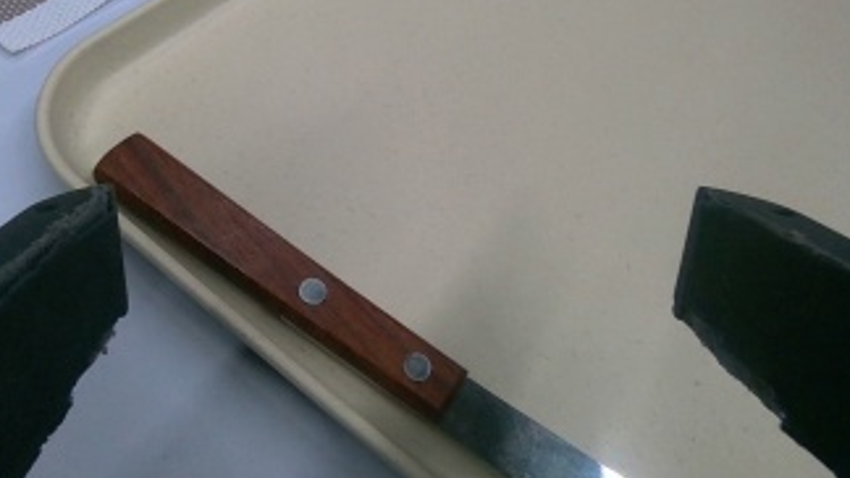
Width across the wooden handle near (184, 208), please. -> ~13mm
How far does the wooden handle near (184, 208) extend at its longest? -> ~97mm
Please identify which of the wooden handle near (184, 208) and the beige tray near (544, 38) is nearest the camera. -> the wooden handle
